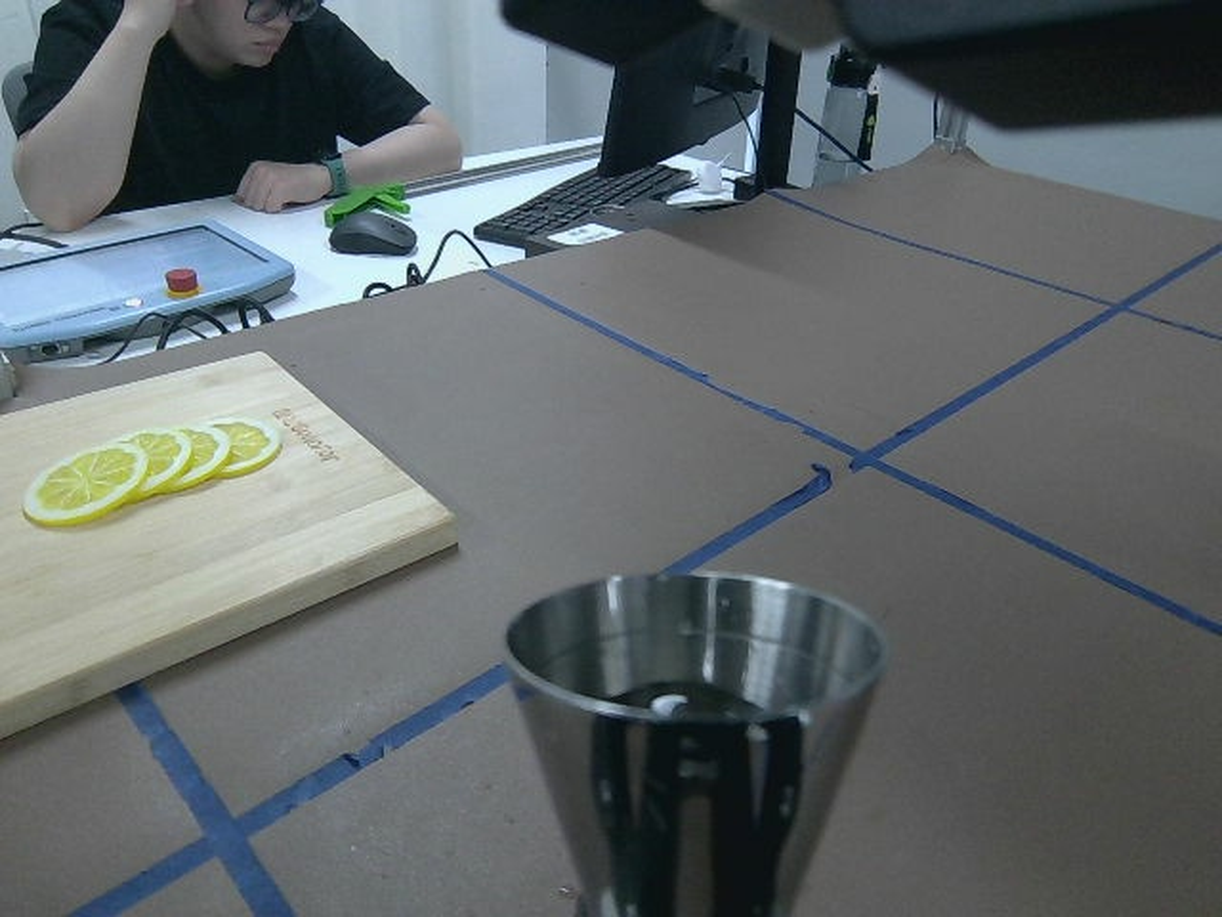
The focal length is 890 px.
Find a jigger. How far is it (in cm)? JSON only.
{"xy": [676, 658], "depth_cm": 13.4}
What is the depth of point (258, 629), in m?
0.393
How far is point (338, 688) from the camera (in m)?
0.366
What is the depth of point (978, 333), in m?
0.717
